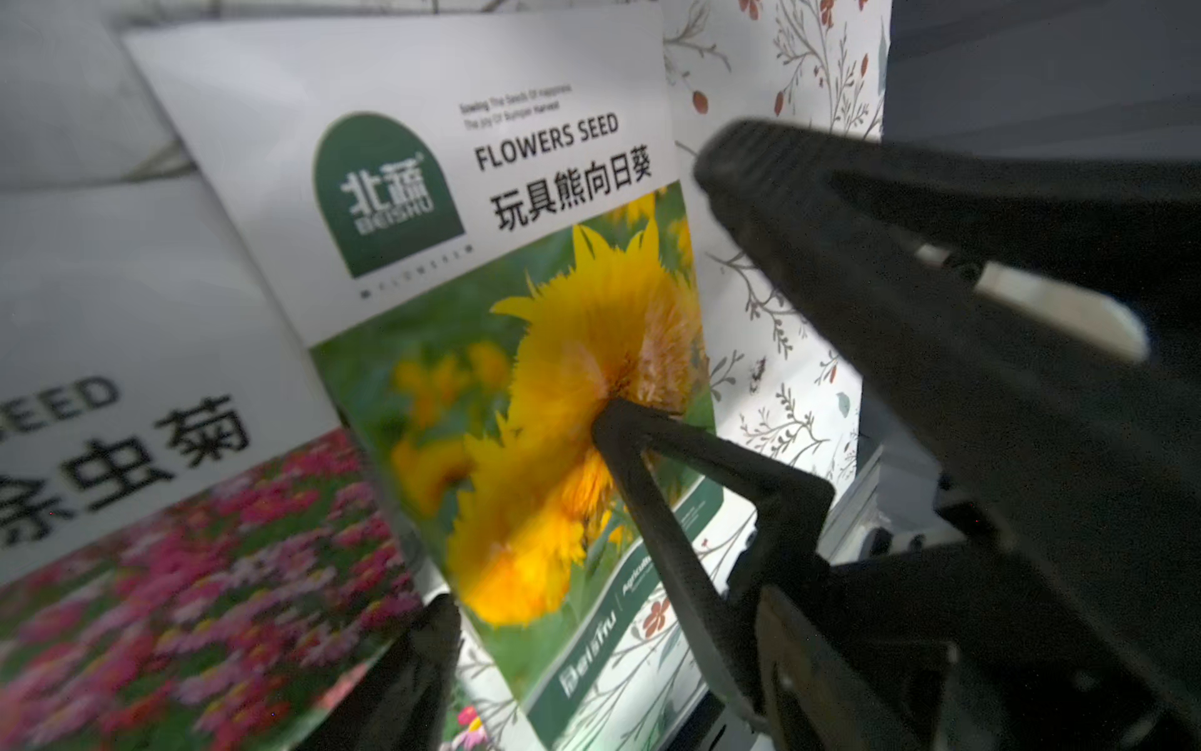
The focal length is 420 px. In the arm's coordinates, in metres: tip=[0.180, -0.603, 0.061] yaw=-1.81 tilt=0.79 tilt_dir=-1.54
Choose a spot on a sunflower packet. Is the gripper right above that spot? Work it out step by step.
Sunflower packet: pixel (552, 402)
Spot straight below the gripper: (522, 547)
Gap right in the picture ≈ 0.012 m
Gap up in the picture ≈ 0.037 m
Picture right, in the arm's axes = (cos(yaw), sin(yaw)) = (cos(-1.81), sin(-1.81)) = (-0.237, -0.972)
Picture up, in the arm's axes = (-sin(yaw), cos(yaw)) = (0.972, -0.237)
Move = gap right · picture right + gap up · picture up = 0.012 · (-0.237, -0.972) + 0.037 · (0.972, -0.237) = (0.033, -0.020) m
Target = tip + move = (0.180, -0.603) + (0.033, -0.020) = (0.213, -0.623) m
Distance to move = √(0.033² + (-0.020)²) = 0.039 m
Lined up (within 0.02 m)? 0.039 ≥ 0.02, so no
